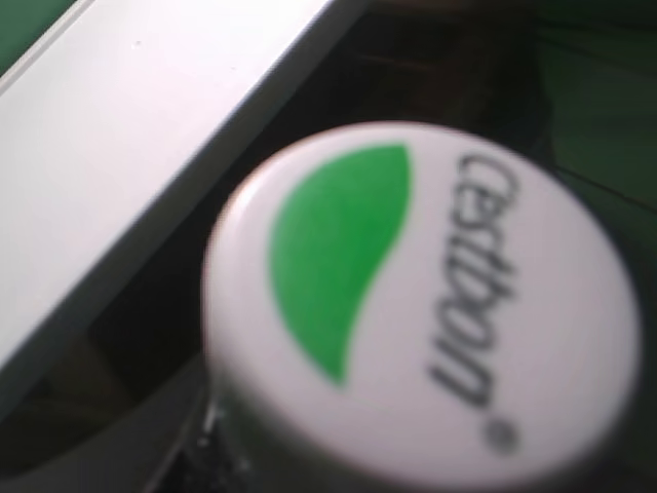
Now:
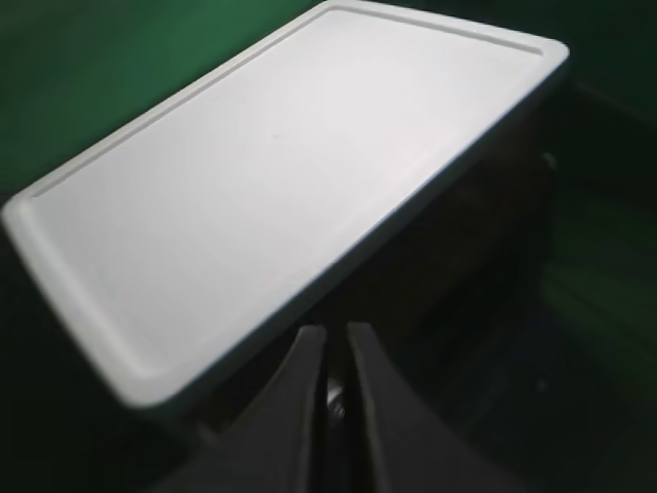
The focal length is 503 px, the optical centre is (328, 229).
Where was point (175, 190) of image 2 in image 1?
[26, 136]
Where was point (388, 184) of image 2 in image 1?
[246, 57]
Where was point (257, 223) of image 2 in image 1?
[95, 152]
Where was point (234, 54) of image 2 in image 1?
out of view
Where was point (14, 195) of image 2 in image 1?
out of view
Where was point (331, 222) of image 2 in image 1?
[173, 128]
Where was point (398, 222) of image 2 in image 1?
[264, 107]
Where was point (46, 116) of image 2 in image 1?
out of view
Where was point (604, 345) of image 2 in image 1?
[652, 216]
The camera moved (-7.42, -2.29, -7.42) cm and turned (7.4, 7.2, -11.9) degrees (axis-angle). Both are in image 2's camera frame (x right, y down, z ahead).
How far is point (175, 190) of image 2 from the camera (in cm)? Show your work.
In image 1: (26, 136)
Lens distortion: small
Without the rotation = (26, 136) rotated by (-7.4, -7.2, 11.9) degrees = (-37, 126)
Disparity in x = -37 - 175 = -212 px
Pixels from centre = -37 - 328 = -365 px
Depth = (focal length * move right - pixels from centre * move ahead) / disparity = (503 * (-7.42) - (-365) * (-7.42)) / (-212) = (-3732.26 - 2708.3) / (-212) = -6440.56 / (-212) = 30.4 cm
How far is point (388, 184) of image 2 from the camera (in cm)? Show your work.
In image 1: (246, 57)
Lens distortion: small
Without the rotation = (246, 57) rotated by (-7.4, -7.2, 11.9) degrees = (215, 104)
Disparity in x = 215 - 388 = -173 px
Pixels from centre = 215 - 328 = -113 px
Depth = (focal length * move right - pixels from centre * move ahead) / disparity = (503 * (-7.42) - (-113) * (-7.42)) / (-173) = (-3732.26 - 838.46) / (-173) = -4570.72 / (-173) = 26.4 cm
